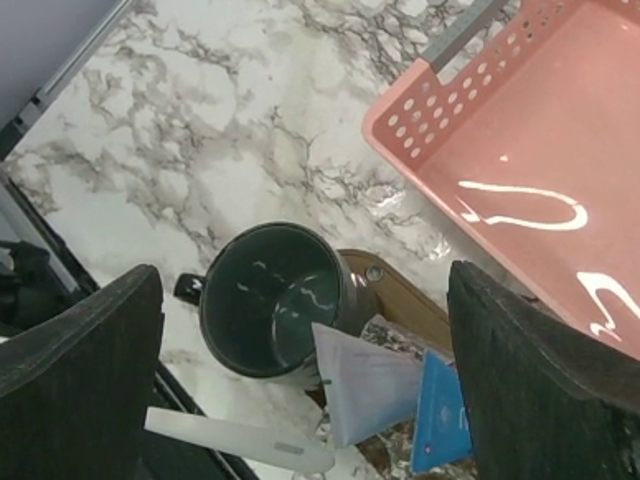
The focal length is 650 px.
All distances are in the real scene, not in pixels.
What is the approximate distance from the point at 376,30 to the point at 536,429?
49.7 cm

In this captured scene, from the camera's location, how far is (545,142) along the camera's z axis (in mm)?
449

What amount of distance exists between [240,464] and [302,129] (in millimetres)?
265

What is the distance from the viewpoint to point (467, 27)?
0.408 m

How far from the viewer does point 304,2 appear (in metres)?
0.584

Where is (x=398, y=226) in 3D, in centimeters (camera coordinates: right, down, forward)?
(5.8, -1.0, 47.7)

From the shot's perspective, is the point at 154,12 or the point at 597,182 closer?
the point at 597,182

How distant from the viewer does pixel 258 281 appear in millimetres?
424

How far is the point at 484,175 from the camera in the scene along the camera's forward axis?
46.0 cm

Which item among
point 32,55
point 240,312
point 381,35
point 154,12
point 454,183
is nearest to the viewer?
point 240,312

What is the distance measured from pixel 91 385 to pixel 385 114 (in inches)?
13.21

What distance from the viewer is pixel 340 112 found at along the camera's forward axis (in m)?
0.529

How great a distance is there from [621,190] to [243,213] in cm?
28.7

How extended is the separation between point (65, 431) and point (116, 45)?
0.647 m

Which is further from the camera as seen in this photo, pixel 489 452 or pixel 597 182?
pixel 597 182

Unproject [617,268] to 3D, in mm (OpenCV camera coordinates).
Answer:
(188, 17, 405)

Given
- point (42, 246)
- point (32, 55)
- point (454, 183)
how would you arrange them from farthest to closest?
point (32, 55) → point (42, 246) → point (454, 183)

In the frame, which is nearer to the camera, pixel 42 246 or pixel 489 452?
pixel 489 452

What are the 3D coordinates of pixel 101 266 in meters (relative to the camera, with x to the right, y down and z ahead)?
(-0.195, 0.023, 0.582)

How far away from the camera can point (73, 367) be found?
3.91 inches

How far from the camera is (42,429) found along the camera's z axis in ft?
0.293

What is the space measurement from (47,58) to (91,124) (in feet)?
0.487

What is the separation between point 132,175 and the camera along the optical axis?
60.2cm
